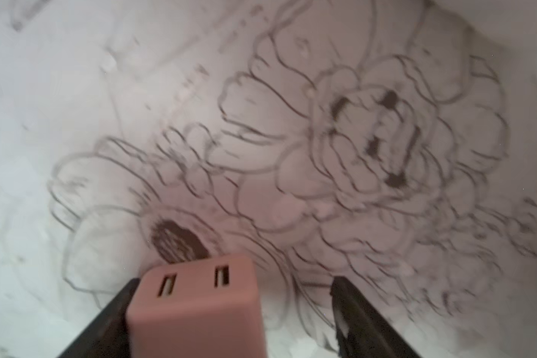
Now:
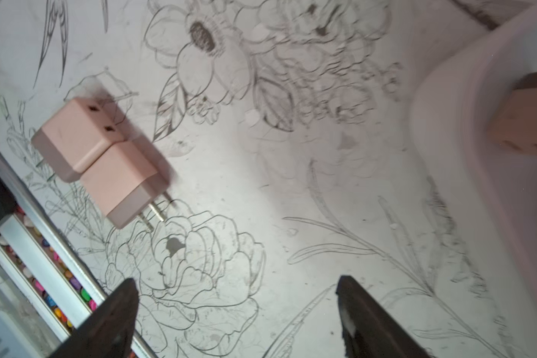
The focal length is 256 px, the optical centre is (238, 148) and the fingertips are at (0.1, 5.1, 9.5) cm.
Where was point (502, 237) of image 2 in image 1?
out of view
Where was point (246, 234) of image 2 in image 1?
out of view
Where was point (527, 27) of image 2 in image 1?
out of view
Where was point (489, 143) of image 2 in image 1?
out of view
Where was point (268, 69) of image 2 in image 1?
[315, 268]
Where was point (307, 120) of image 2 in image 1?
[398, 326]
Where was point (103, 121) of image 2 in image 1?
out of view
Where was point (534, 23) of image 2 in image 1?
out of view
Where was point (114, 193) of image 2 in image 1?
out of view
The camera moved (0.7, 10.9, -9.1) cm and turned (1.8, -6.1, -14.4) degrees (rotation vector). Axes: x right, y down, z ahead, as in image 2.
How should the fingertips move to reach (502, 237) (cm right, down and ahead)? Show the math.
Same point in image 1: out of view, so can't triangulate
Depth ≈ 12.4 cm
Right of the camera ≈ 12.8 cm
Down from the camera ≈ 4.1 cm
From the fingertips = (right, down, depth) − fingertips = (12.8, 4.1, 12.4) − (0.1, 5.1, 9.5) = (12.7, -1.0, 2.9) cm
Would the fingertips close on that exact spot? no
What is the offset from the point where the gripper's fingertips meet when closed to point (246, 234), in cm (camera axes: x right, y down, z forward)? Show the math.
Same point in image 1: out of view, so can't triangulate
Depth ≈ 20.1 cm
Right of the camera ≈ 0.6 cm
Down from the camera ≈ 6.3 cm
From the fingertips = (right, down, depth) − fingertips = (0.6, 6.3, 20.1) − (0.1, 5.1, 9.5) = (0.5, 1.2, 10.6) cm
Would the fingertips close on that exact spot? no
